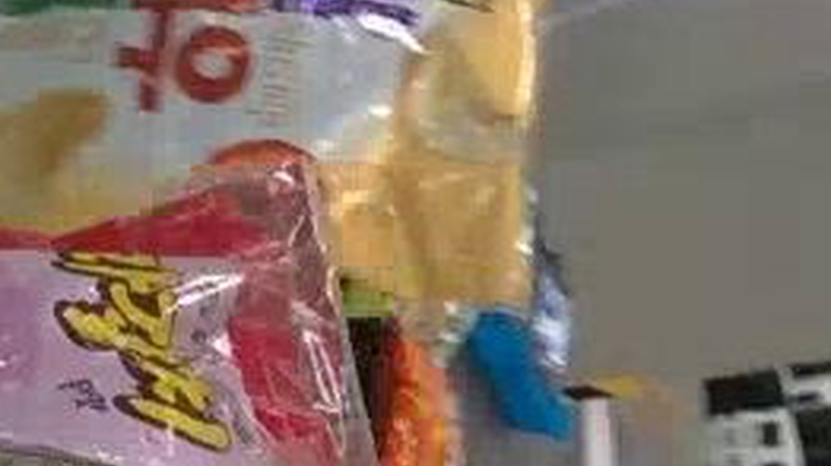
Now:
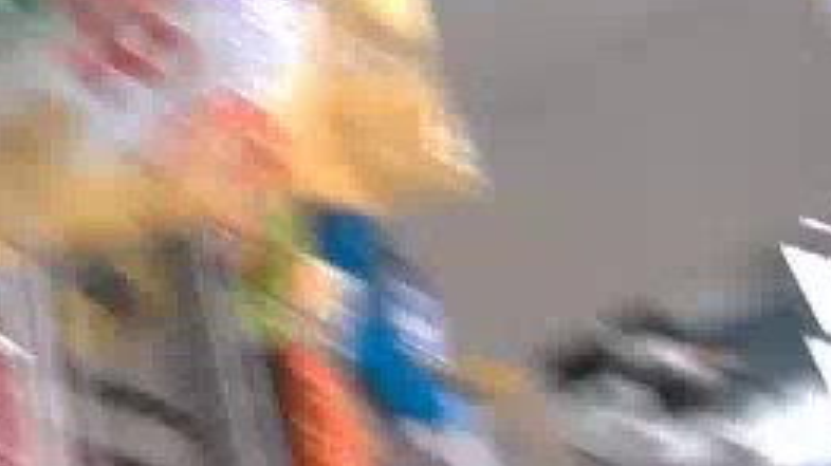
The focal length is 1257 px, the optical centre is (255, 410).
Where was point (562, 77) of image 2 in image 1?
[793, 103]
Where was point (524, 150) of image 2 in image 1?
[731, 170]
